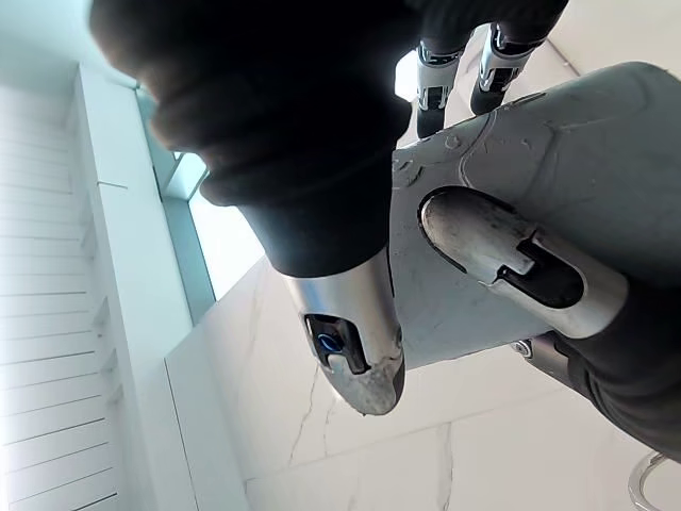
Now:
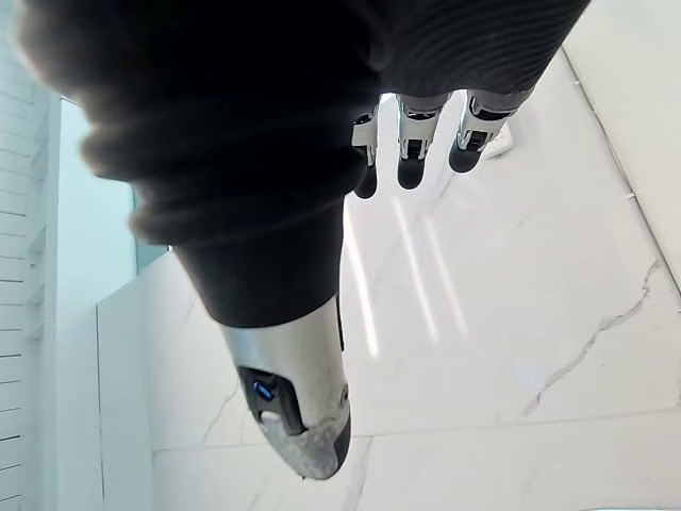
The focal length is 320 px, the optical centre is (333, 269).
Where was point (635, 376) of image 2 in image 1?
hidden
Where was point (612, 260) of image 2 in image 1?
hidden
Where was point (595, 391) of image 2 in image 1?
hidden
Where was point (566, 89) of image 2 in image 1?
hidden
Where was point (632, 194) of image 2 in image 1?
hidden
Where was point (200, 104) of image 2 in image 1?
on the gripper
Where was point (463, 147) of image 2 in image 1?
moved
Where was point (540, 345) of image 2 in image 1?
hidden
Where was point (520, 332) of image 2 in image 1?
hidden
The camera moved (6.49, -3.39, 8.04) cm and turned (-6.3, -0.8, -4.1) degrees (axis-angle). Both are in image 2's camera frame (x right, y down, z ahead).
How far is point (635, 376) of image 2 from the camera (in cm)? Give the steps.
In image 1: hidden, so can't triangulate
Depth ≈ 55.7 cm
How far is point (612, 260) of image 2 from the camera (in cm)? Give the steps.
In image 1: hidden, so can't triangulate
Depth ≈ 59.1 cm
